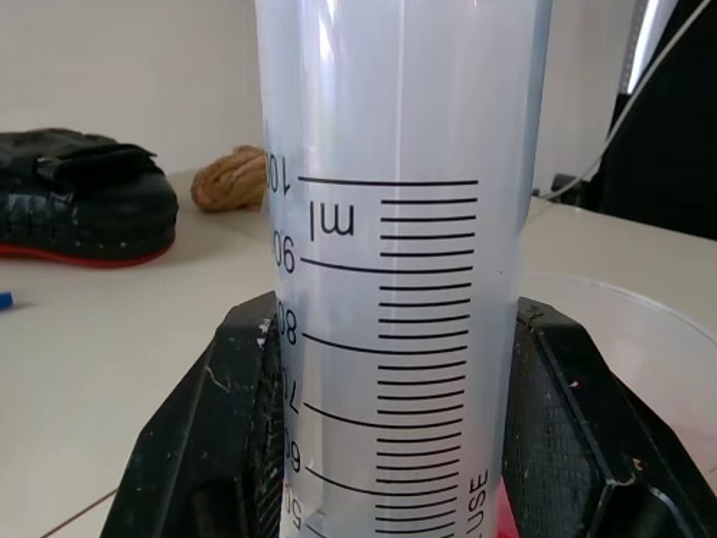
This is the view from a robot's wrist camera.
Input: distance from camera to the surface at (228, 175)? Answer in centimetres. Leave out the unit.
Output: 56.3
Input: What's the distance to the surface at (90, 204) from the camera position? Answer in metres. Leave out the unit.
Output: 0.420
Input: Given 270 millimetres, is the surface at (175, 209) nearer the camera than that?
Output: nope
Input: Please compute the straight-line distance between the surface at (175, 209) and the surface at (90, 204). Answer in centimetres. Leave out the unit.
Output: 7.9
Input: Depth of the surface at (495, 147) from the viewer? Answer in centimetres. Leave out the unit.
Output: 7.0
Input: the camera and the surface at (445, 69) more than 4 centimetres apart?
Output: yep
